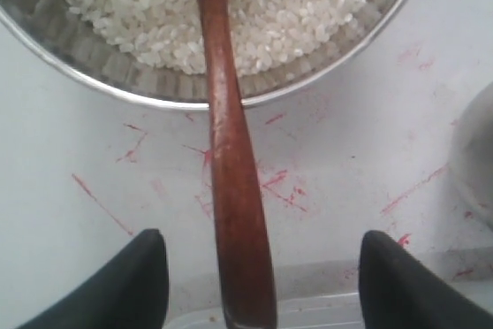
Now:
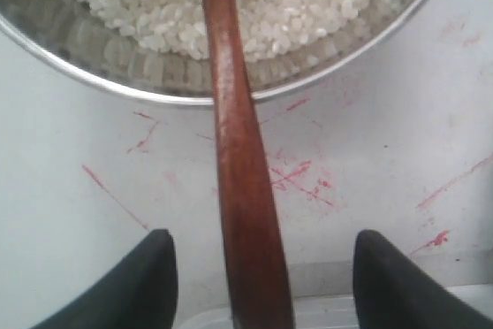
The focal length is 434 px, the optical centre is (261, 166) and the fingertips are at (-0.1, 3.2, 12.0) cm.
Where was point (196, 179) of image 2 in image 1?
[181, 188]
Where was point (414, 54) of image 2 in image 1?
[376, 76]
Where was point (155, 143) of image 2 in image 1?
[142, 153]
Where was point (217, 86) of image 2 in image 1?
[213, 92]
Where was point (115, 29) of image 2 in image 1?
[115, 46]
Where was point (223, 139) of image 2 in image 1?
[218, 137]
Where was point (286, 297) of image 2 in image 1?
[270, 282]
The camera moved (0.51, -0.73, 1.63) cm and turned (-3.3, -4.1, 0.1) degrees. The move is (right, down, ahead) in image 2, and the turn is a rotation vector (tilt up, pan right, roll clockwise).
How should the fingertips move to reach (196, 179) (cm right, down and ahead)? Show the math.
In image 1: (181, 188)
Lens distortion: small
Without the rotation = (181, 188) rotated by (3.3, 4.1, -0.1) degrees = (213, 163)
Parallax in x = 213 - 196 = 17 px
Pixels from centre = 213 - 261 = -48 px
Depth = (focal length * move right - pixels from centre * move ahead) / parallax = (434 * 0.51 - (-48) * 1.63) / 17 = (221.34 - (-78.24)) / 17 = 299.58 / 17 = 17.6 cm
Right of the camera = (x - centre x) * depth / focal length = (196 - 261) * 17.6 / 434 = -2.6 cm
Down from the camera = (y - centre y) * depth / focal length = (179 - 166) * 17.6 / 434 = 0.5 cm
Offset = (right, down, depth) - fingertips = (-2.6, 0.5, 17.6) - (-0.1, 3.2, 12.0) = (-2.5, -2.7, 5.6) cm
Between the fingers? no
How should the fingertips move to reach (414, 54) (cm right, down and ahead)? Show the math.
In image 1: (376, 76)
Lens distortion: small
Without the rotation = (376, 76) rotated by (3.3, 4.1, -0.1) degrees = (412, 47)
Parallax in y = 47 - 54 = -7 px, too small to triangulate
Depth by eye ≈ 17.1 cm
Right of the camera = (x - centre x) * depth / focal length = (414 - 261) * 17.1 / 434 = 6.0 cm
Down from the camera = (y - centre y) * depth / focal length = (54 - 166) * 17.1 / 434 = -4.4 cm
Offset = (right, down, depth) - fingertips = (6.0, -4.4, 17.1) - (-0.1, 3.2, 12.0) = (6.1, -7.6, 5.1) cm
Between the fingers? no
